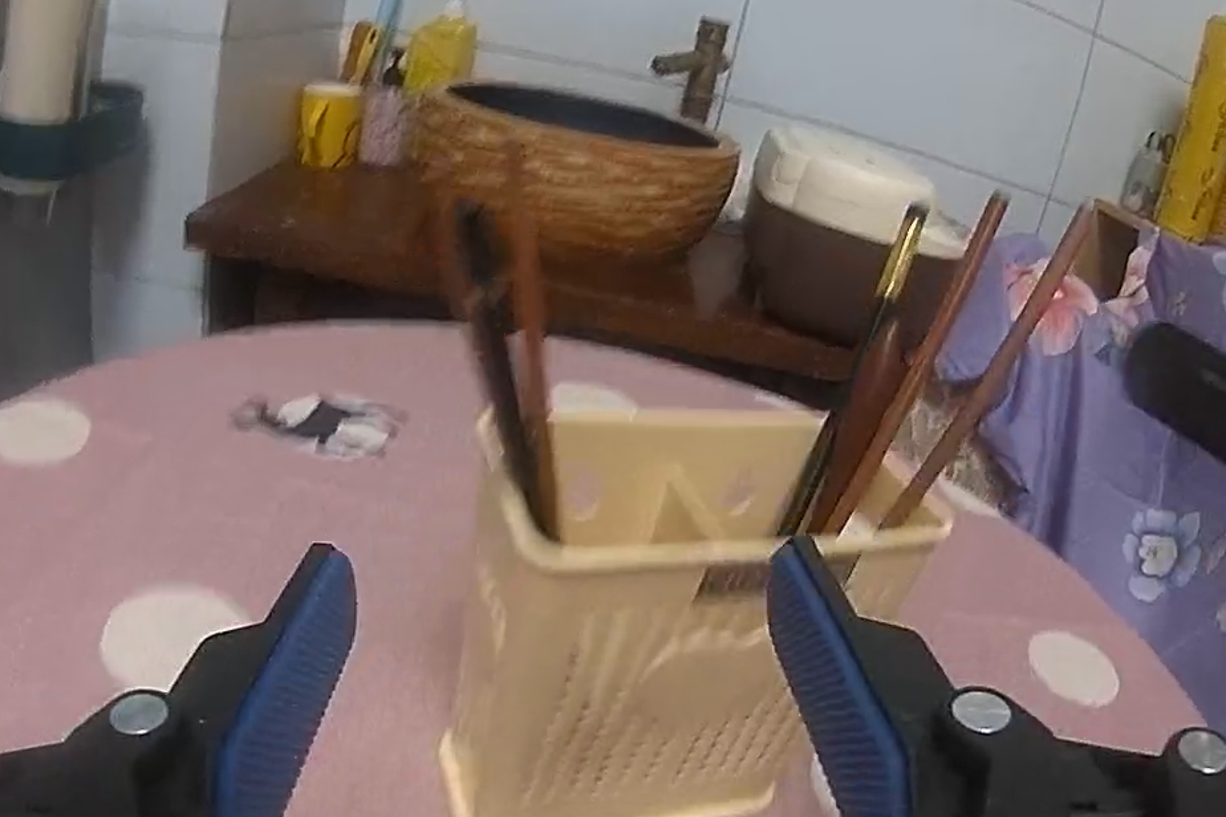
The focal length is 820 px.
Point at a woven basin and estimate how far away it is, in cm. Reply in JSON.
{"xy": [622, 181], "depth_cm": 80.8}
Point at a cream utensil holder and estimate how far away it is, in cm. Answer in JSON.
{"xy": [622, 695], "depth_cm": 22.5}
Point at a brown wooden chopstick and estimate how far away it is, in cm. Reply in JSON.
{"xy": [983, 395], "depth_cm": 24.2}
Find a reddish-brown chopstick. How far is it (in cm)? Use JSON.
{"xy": [998, 204], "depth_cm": 26.9}
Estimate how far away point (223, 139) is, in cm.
86.4
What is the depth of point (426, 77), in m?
1.114
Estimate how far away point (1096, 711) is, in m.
0.366
